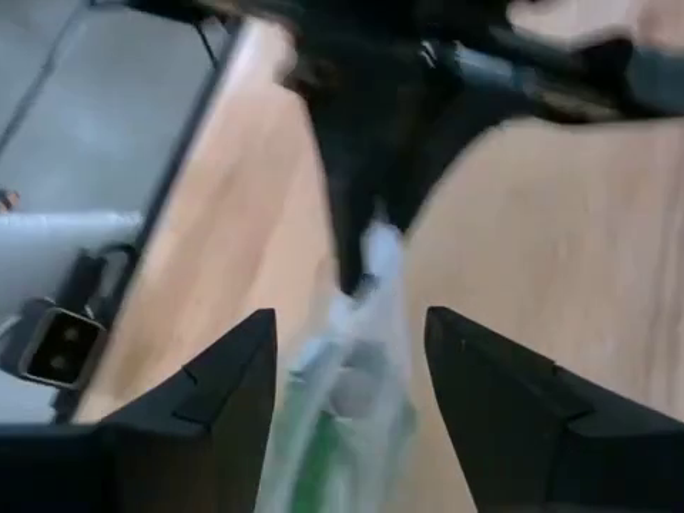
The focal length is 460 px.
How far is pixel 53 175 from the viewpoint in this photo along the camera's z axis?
155.7 cm

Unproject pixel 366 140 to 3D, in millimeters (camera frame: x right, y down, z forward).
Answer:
(7, -34, 136)

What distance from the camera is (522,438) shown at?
69 mm

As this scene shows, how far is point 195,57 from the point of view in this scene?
1.556 meters

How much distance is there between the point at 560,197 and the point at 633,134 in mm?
49

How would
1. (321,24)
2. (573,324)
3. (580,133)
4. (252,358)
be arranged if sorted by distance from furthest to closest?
(580,133), (573,324), (321,24), (252,358)

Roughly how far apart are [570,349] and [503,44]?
144 millimetres

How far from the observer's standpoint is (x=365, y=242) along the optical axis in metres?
0.148

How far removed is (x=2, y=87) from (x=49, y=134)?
54.1 cm

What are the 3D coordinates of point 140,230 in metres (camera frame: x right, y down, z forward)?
(-0.150, -0.020, 0.331)

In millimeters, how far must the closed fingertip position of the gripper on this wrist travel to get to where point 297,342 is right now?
154

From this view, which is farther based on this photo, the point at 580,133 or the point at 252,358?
the point at 580,133

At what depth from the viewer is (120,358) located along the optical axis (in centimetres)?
29.0

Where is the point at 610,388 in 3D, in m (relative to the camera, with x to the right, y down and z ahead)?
(0.115, 0.057, 0.209)

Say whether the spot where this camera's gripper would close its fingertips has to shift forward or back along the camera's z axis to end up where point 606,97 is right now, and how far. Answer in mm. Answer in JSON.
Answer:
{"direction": "forward", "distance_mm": 40}

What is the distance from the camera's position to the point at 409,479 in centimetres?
21.6

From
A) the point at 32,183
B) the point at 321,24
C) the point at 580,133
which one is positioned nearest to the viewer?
the point at 321,24

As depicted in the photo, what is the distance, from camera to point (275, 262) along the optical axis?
28.4cm

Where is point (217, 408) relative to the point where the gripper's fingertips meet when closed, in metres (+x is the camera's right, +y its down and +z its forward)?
(-0.018, 0.002, -0.049)

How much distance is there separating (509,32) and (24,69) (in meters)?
2.412

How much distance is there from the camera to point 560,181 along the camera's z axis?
25.2 centimetres

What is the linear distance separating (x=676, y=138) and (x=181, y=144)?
0.314 meters

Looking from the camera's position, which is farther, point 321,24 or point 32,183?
point 32,183

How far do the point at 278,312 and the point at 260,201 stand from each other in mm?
81

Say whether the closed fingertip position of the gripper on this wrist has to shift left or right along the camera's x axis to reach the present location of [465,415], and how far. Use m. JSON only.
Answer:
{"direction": "right", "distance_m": 0.021}

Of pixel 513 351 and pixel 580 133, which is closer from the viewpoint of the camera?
pixel 513 351

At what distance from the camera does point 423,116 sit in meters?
0.138
